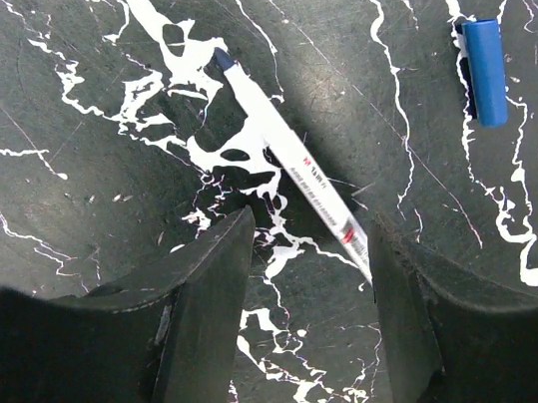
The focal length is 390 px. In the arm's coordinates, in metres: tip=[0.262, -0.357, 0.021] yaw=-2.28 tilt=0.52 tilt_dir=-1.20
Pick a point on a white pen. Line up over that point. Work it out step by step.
White pen: pixel (295, 159)
Where the gripper would land: (304, 208)
Error right in the image ~ -0.004 m
Error up in the image ~ 0.023 m
Image right, in the arm's axes = (cos(yaw), sin(yaw)) = (cos(-2.28), sin(-2.28)) = (-0.651, -0.759)
Image up, in the arm's axes = (-sin(yaw), cos(yaw)) = (0.759, -0.651)
Move = error right * image right + error up * image up = -0.004 * (-0.651, -0.759) + 0.023 * (0.759, -0.651) = (0.020, -0.012) m
Target = tip + move = (0.262, -0.357) + (0.020, -0.012) = (0.282, -0.369) m
Distance to move = sqrt(0.020**2 + (-0.012)**2) = 0.023 m
Already lined up (within 0.02 m)? 0.023 >= 0.02, so no
